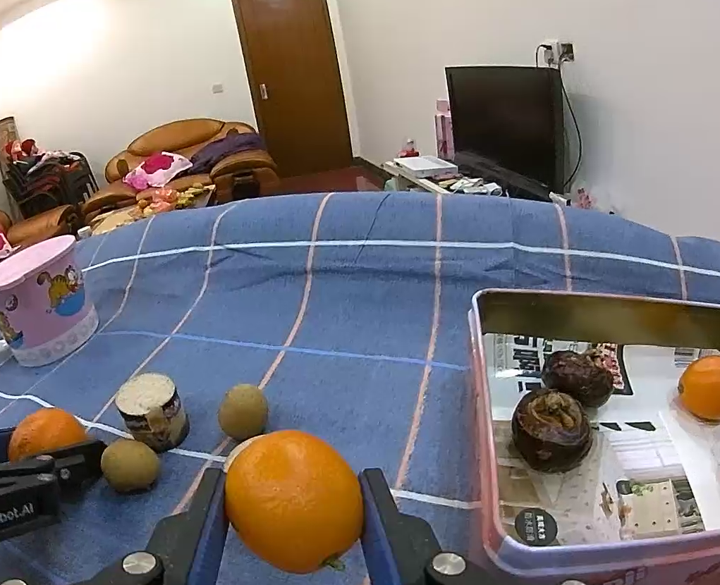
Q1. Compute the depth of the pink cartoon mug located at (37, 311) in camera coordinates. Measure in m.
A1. about 0.265 metres

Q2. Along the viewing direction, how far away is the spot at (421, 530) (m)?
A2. about 0.083 metres

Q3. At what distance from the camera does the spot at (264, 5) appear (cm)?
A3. about 353.5 centimetres

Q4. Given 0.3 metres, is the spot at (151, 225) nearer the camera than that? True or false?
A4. false

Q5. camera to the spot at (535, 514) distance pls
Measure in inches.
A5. about 5.9 inches

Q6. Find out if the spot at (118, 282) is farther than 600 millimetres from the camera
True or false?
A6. false

